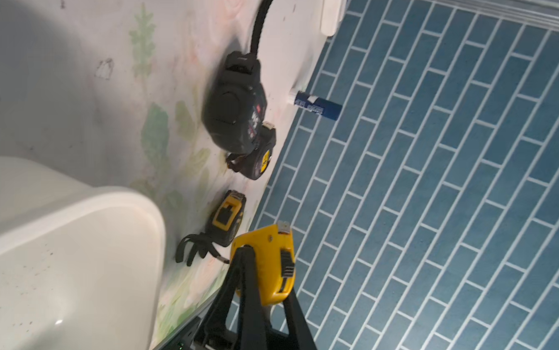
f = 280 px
<question>closer to camera: the surface at <26, 12> or the surface at <370, 35>?</question>
<answer>surface at <26, 12></answer>
<question>closer to camera: the surface at <55, 1> or the surface at <192, 60>?</question>
<answer>surface at <55, 1></answer>
<question>closer to camera: the surface at <385, 99> or the surface at <85, 57>?</question>
<answer>surface at <85, 57></answer>
